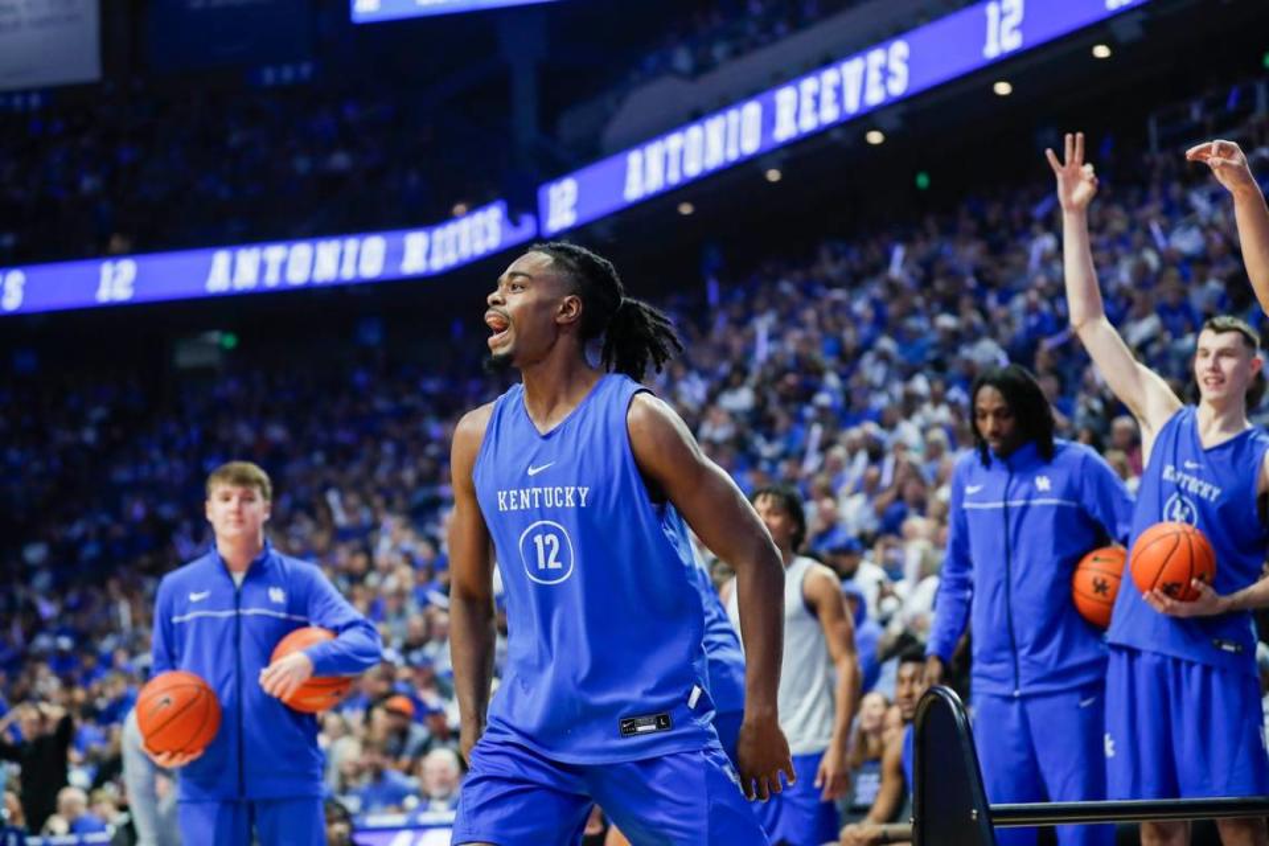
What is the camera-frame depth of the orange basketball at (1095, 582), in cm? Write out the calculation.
Edges: (1118, 545), (1096, 627)
Real size parallel to the image plane ≈ 30.0 cm
Apparent size = √((1118 - 1096)² + (627 - 545)²) = 85 px
Focal length ≈ 1600 px
Distance = focal length × real size / apparent size = 1600 × 30.0 / 85 = 564.7 cm
